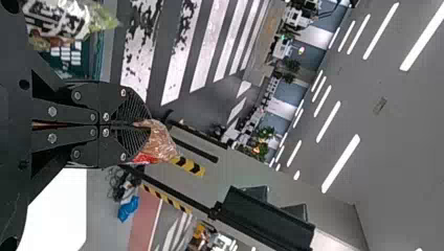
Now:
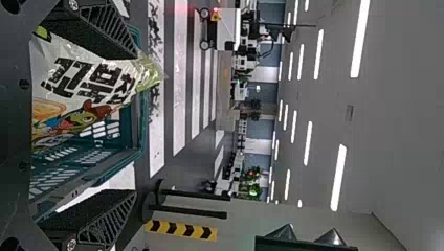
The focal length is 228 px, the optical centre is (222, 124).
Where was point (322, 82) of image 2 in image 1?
[369, 64]
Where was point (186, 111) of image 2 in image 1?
[215, 52]
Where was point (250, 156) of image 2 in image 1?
[270, 116]
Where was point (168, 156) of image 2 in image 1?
[183, 91]
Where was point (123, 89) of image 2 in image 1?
[70, 26]
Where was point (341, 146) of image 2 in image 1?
[356, 137]
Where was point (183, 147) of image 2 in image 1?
[202, 87]
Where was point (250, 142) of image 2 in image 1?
[275, 103]
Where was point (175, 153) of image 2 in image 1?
[192, 90]
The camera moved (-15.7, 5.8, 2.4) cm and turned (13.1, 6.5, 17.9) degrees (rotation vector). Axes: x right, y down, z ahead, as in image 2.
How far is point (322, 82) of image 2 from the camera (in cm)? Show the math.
Same point in image 1: (369, 64)
Lens distortion: small
Without the rotation = (369, 64) rotated by (-13.1, -6.5, -17.9) degrees = (314, 85)
Disparity in x = 314 - 322 = -8 px, too small to triangulate
Estimated depth ≈ 551.7 cm
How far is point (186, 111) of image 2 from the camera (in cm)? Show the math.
Same point in image 1: (215, 52)
Lens distortion: small
Without the rotation = (215, 52) rotated by (-13.1, -6.5, -17.9) degrees = (177, 114)
Disparity in x = 177 - 186 = -9 px, too small to triangulate
Estimated depth ≈ 368.7 cm
